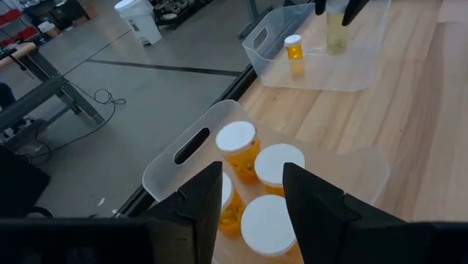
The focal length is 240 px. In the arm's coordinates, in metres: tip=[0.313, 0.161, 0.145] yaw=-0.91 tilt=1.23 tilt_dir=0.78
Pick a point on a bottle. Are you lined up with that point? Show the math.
Bottle: pixel (338, 31)
Where the gripper would land if lowered straight down: (290, 252)
Gap right in the picture ~ 0.098 m
Gap up in the picture ~ 0.193 m
Picture right, in the arm's axes = (cos(yaw), sin(yaw)) = (cos(-0.91), sin(-0.91)) = (0.614, -0.790)
Picture up, in the arm's axes = (-sin(yaw), cos(yaw)) = (0.790, 0.614)
Move = gap right * picture right + gap up * picture up = 0.098 * (0.614, -0.790) + 0.193 * (0.790, 0.614) = (0.213, 0.041) m
Target = tip + move = (0.313, 0.161) + (0.213, 0.041) = (0.526, 0.202) m
Length of the move = sqrt(0.213**2 + 0.041**2) = 0.217 m
Lined up (within 0.02 m)? 0.217 >= 0.02, so no
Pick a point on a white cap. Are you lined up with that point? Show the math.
White cap: pixel (278, 154)
Where the gripper would land if lowered straight down: (290, 252)
Gap right in the picture ~ 0.006 m, ignoring height (the point only appears left of the landing spot because of the viewpoint)
Gap up in the picture ~ 0.091 m
Picture right, in the arm's axes = (cos(yaw), sin(yaw)) = (cos(-0.91), sin(-0.91)) = (0.614, -0.790)
Picture up, in the arm's axes = (-sin(yaw), cos(yaw)) = (0.790, 0.614)
Move = gap right * picture right + gap up * picture up = 0.006 * (0.614, -0.790) + 0.091 * (0.790, 0.614) = (0.076, 0.051) m
Target = tip + move = (0.313, 0.161) + (0.076, 0.051) = (0.389, 0.212) m
Length of the move = sqrt(0.076**2 + 0.051**2) = 0.092 m
Lined up (within 0.02 m)? 0.092 >= 0.02, so no
